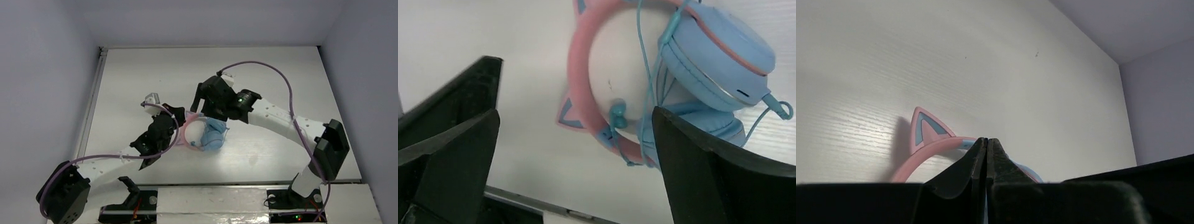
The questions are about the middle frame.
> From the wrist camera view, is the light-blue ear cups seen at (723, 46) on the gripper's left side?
No.
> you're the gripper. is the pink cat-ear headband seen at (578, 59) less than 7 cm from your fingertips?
No.
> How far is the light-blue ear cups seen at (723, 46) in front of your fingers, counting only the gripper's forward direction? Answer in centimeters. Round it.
Approx. 6 cm.
